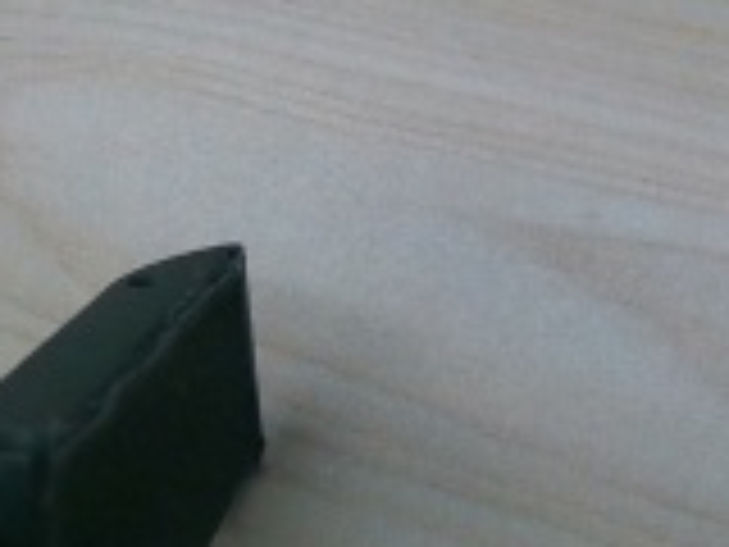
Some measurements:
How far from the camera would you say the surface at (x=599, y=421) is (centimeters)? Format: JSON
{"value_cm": 10}

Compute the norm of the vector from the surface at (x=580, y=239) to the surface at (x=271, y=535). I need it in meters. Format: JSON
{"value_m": 0.05}

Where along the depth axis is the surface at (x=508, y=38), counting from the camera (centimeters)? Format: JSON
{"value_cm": 13}

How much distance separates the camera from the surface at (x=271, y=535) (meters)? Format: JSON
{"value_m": 0.11}

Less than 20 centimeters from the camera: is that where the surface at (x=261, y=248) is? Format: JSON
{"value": true}

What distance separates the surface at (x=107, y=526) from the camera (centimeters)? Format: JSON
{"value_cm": 7}

